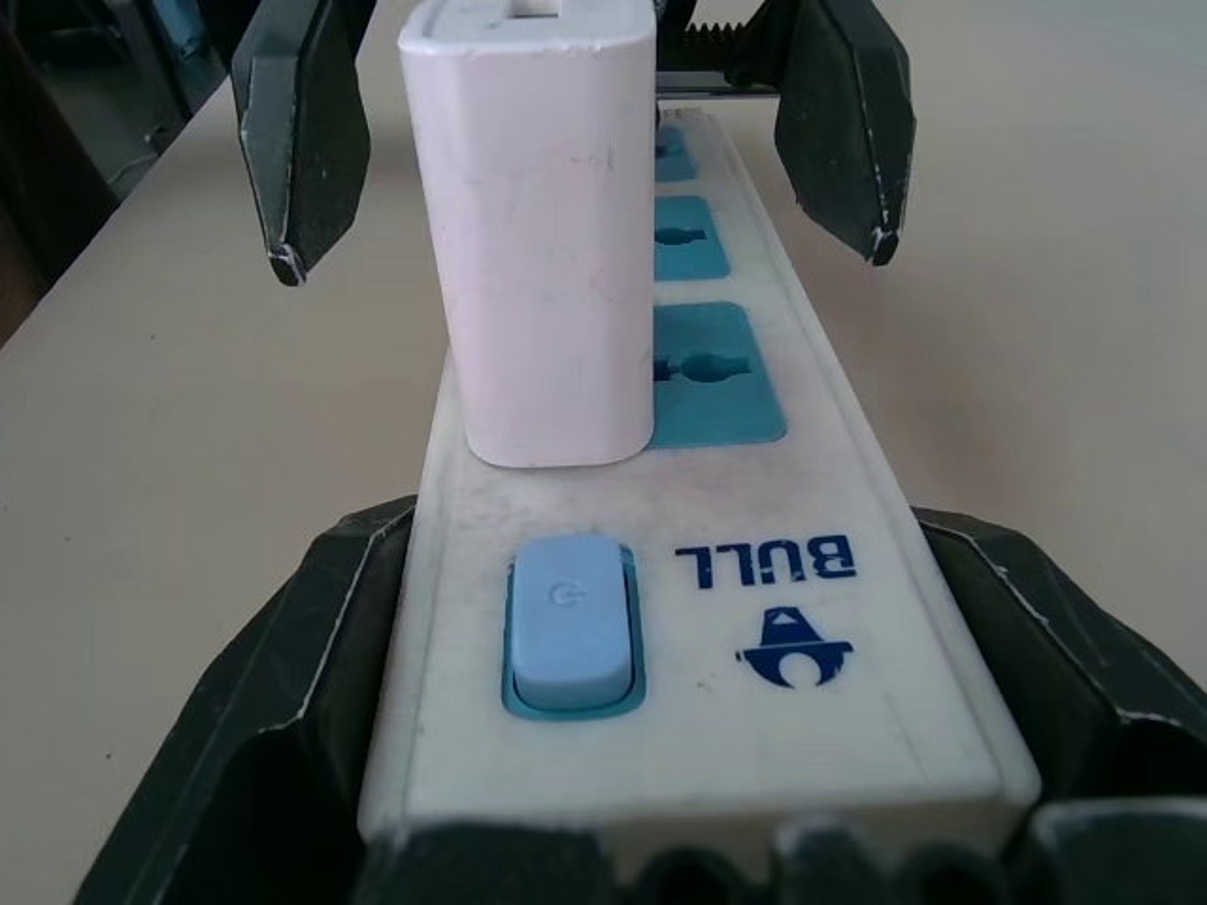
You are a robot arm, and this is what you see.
Operator: Is the blue switch at [568, 619]'s width under 2.6 cm? Format: JSON
Robot: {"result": true}
